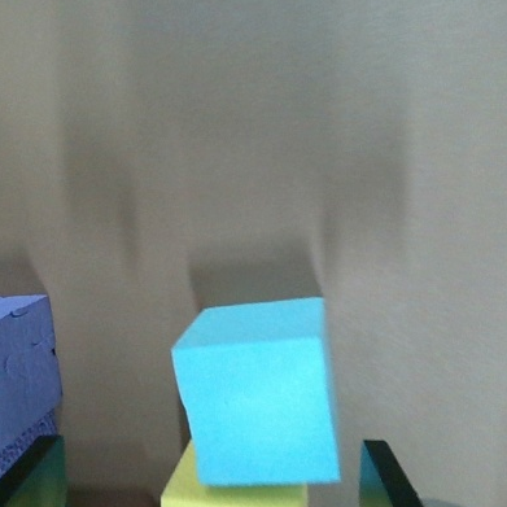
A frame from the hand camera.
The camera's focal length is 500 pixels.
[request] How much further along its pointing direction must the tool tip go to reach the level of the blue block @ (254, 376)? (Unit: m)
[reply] 0.007 meters.
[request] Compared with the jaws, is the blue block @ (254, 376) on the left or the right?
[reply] Right.
